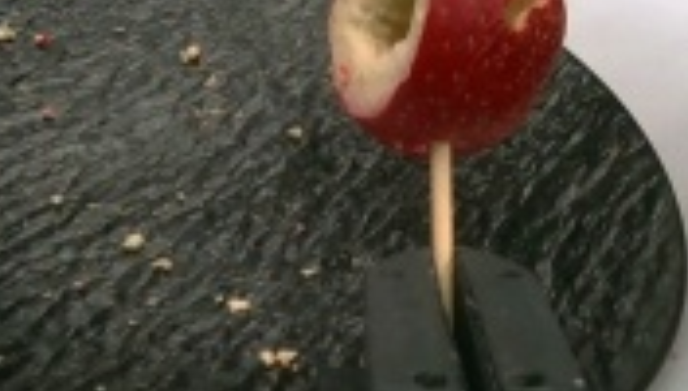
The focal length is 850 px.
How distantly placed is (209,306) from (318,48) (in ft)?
0.358

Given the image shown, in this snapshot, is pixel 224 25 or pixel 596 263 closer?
pixel 596 263

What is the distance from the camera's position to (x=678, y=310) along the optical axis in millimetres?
195

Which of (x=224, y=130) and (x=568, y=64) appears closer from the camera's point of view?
(x=224, y=130)

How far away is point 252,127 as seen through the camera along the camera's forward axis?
0.780ft

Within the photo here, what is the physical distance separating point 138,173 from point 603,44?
7.69 inches

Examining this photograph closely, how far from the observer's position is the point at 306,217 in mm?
216

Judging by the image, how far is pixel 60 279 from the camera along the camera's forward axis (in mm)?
183

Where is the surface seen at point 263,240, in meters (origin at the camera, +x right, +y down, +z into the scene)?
(-0.019, 0.011, 0.207)

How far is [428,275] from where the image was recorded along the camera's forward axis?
0.099 metres

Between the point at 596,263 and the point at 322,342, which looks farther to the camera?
the point at 596,263

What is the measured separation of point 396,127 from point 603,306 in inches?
4.71

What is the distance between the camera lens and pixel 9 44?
0.764ft

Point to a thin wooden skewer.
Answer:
[439, 205]

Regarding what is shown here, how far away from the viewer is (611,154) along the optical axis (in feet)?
0.790

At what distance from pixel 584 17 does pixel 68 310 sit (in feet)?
0.797

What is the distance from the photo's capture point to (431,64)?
0.093 metres

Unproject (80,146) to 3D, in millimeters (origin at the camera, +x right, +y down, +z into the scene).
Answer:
(-66, -12, 217)
